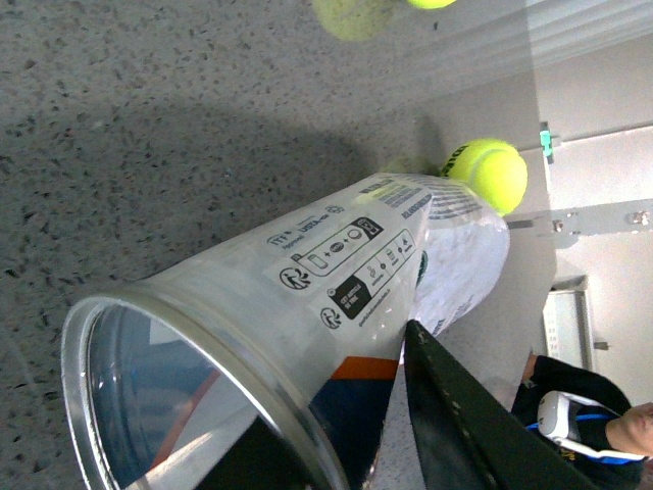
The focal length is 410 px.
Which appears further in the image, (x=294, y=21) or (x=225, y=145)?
(x=294, y=21)

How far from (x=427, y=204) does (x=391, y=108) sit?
0.15 m

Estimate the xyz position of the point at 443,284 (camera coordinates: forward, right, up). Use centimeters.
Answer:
(15.5, 4.5, -1.3)

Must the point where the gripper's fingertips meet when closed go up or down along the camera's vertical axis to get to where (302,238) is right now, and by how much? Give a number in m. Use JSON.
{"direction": "up", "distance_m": 0.024}

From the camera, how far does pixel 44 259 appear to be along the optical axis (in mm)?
101

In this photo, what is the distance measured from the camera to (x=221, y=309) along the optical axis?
0.07 m

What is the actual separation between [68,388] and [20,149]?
60 mm

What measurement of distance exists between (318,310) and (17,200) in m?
0.08

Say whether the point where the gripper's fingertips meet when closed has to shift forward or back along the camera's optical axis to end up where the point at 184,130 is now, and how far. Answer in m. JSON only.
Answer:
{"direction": "forward", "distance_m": 0.036}

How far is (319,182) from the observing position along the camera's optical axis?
0.661 ft

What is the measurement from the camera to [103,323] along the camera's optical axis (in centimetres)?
9.2

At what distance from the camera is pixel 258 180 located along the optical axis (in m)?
0.17

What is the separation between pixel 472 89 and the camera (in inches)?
18.78

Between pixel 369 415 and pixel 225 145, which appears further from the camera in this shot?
pixel 225 145

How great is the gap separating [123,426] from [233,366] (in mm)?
63

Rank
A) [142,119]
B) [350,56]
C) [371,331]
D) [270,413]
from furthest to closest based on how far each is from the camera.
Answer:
[350,56], [142,119], [371,331], [270,413]

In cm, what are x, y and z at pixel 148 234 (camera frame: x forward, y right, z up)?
(12.4, -5.4, 0.5)

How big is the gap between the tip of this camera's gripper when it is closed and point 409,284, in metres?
0.02

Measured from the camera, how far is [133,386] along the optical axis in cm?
10.4

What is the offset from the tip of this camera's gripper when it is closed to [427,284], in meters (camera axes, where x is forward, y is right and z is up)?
(0.041, 0.026, 0.010)

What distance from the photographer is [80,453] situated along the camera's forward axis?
0.335 feet

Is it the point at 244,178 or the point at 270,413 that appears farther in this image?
the point at 244,178

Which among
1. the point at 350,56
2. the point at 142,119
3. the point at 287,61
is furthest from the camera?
the point at 350,56

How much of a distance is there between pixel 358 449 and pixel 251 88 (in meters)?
0.14

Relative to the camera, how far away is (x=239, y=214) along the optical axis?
155 mm

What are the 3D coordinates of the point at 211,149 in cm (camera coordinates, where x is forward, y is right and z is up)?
(14.7, -4.1, 3.7)

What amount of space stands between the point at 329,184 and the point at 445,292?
8.3 cm
